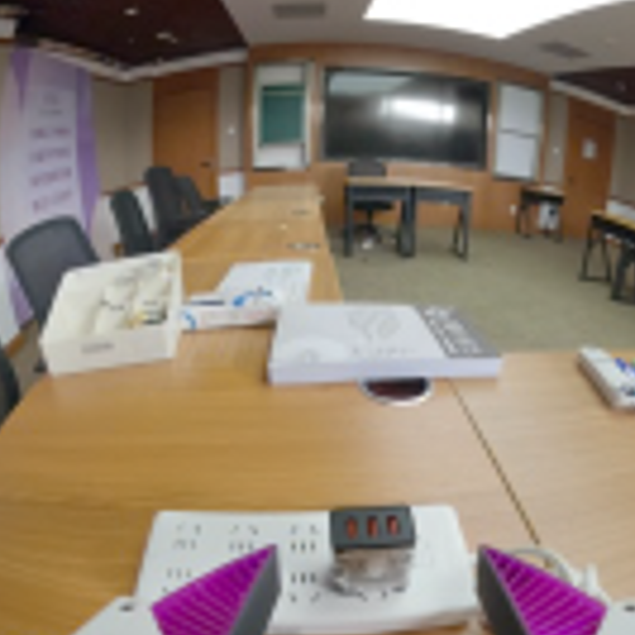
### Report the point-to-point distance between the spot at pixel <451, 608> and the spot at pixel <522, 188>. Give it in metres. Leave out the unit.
6.32

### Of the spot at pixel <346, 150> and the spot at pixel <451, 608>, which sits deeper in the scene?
spot at pixel <346, 150>

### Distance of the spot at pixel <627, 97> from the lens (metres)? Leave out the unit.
4.31

